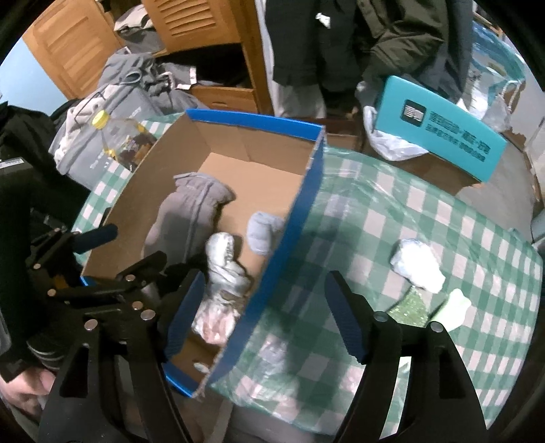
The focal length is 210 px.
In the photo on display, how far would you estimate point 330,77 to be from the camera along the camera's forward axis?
41.3 centimetres

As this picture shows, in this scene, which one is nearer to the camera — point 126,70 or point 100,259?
point 100,259

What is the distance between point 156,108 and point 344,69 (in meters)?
0.56

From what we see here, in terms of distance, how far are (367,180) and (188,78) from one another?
89.7 centimetres

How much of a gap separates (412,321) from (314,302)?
146mm

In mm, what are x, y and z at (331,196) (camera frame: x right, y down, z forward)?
(99, -35, 293)

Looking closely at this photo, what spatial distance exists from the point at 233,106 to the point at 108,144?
2.161ft

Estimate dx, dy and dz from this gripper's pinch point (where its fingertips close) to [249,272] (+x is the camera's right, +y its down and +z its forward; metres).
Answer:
(-0.021, 0.034, 0.152)

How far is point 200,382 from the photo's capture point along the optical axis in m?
0.15

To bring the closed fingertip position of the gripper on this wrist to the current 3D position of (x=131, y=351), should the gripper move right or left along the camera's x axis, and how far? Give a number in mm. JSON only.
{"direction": "left", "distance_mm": 48}

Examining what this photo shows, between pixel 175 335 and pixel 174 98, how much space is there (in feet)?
3.17

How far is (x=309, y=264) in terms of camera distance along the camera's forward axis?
26.1 centimetres

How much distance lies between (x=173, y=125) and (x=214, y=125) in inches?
2.57

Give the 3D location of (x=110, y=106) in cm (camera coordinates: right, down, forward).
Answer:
(-42.6, -31.6, 40.4)

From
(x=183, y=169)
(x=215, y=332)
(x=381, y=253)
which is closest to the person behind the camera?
(x=215, y=332)

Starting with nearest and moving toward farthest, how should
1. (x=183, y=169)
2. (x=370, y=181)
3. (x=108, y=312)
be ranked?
(x=108, y=312) → (x=370, y=181) → (x=183, y=169)

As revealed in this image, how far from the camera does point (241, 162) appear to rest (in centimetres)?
35.8

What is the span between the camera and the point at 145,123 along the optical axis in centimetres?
47.9

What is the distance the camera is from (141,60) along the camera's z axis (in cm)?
54.5

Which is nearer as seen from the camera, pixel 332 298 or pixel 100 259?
pixel 332 298

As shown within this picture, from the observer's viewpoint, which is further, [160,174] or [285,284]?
[160,174]

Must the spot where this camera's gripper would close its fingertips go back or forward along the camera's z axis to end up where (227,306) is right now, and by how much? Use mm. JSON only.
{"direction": "forward", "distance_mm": 108}

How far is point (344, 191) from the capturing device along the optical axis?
0.29 meters

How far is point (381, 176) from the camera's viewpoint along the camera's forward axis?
286mm

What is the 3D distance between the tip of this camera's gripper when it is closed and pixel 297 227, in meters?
0.12

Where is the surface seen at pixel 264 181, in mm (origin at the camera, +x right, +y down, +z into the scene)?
(1, -62, 332)

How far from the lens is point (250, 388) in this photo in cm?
20.6
